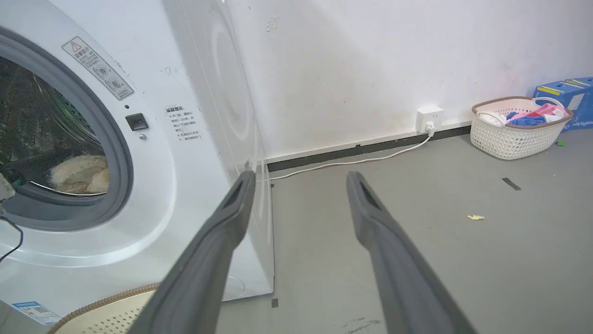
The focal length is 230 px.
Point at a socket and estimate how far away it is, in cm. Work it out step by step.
Location: (431, 114)
Edge pixels: (416, 119), (442, 119)
Size in the image = 442 - 416 = 26 px
True size ≈ 10.5 cm
Distance = focal length * true size / size in the image = 230 * 10.5 / 26 = 92.9 cm
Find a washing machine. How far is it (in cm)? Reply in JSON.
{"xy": [124, 87], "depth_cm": 29.6}
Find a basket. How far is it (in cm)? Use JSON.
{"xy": [509, 142], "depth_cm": 82.5}
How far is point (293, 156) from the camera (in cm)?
105.1
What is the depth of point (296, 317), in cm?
55.5
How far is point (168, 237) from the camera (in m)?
0.424
